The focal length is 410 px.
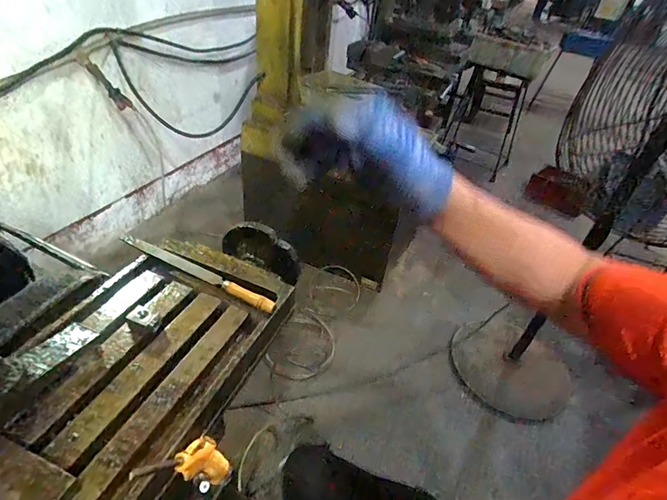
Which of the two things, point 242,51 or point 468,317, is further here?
point 242,51

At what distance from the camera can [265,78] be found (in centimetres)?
159.7

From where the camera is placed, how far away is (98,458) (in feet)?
1.294

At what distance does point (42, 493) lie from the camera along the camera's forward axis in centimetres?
35.7

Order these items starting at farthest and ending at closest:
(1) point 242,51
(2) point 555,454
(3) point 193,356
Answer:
(1) point 242,51
(2) point 555,454
(3) point 193,356

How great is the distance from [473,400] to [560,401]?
29.4cm

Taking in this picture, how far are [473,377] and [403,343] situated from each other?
28.9 cm

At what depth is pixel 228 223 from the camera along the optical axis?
2.568 meters

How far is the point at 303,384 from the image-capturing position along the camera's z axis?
59.31 inches

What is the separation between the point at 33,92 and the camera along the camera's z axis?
141.7 cm

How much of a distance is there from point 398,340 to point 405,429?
32.8 cm

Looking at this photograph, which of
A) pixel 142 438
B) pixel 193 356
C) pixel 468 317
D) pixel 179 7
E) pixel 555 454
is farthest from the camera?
pixel 179 7

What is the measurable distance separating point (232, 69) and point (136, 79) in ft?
1.961

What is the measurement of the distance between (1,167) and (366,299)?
56.11 inches

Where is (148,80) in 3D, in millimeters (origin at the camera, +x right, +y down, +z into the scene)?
(-852, -781, 1875)

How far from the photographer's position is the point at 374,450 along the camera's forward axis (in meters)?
1.444

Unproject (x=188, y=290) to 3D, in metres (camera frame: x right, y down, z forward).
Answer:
(-0.210, 0.058, 0.590)

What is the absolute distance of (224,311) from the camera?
563 millimetres

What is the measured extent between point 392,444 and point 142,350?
1.208 metres

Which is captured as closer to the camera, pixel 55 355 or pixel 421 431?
pixel 55 355

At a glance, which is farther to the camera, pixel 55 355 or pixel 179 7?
pixel 179 7

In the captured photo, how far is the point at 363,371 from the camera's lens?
5.179ft

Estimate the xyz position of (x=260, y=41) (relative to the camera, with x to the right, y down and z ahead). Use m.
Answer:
(-0.287, -0.822, 1.599)
